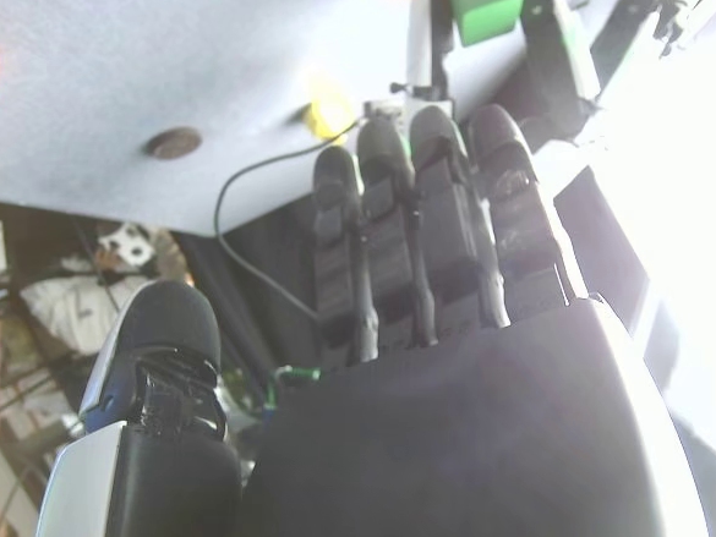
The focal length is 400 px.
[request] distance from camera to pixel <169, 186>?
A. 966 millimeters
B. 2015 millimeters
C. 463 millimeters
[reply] C. 463 millimeters
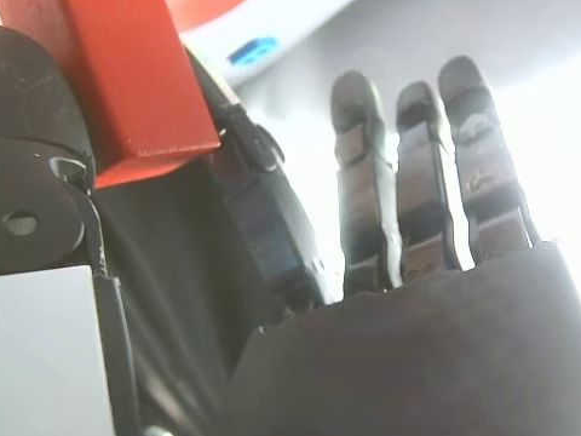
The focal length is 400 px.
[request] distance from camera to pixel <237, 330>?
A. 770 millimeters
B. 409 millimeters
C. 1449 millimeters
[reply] A. 770 millimeters
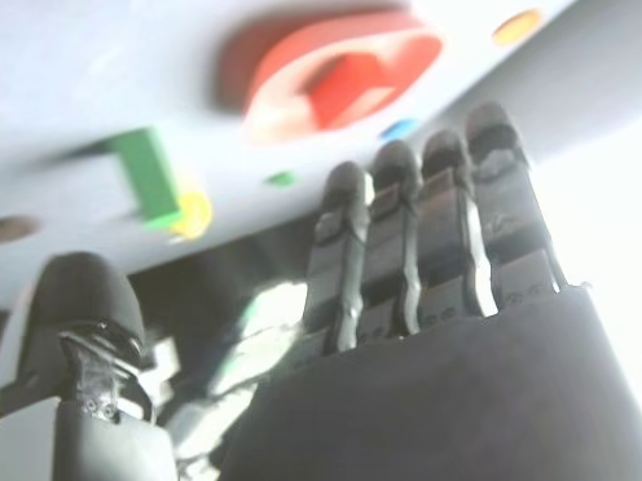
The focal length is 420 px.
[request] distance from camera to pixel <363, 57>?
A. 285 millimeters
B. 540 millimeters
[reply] A. 285 millimeters
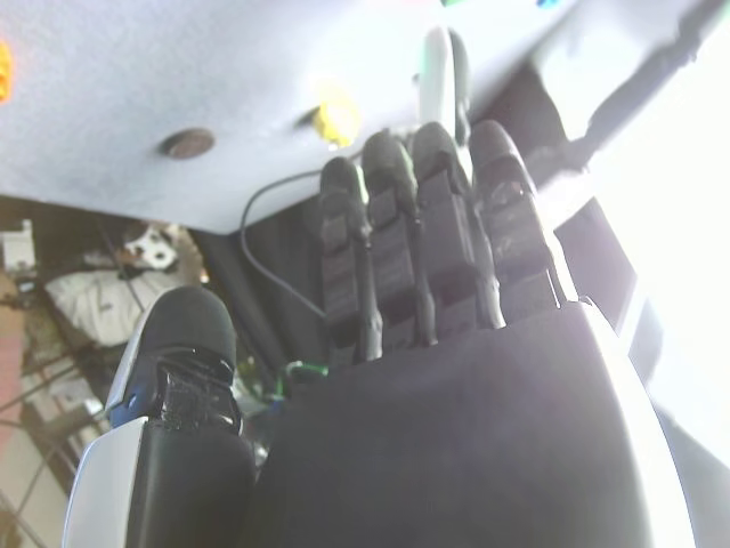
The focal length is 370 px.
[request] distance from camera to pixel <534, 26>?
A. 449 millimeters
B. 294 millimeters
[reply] A. 449 millimeters
